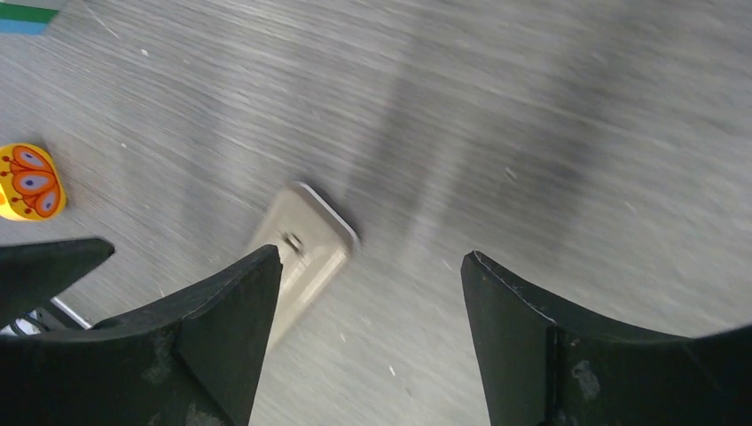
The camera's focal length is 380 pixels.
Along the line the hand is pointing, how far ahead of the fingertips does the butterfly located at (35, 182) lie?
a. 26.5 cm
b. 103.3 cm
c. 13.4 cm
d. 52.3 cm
c.
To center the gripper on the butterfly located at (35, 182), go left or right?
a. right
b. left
b.
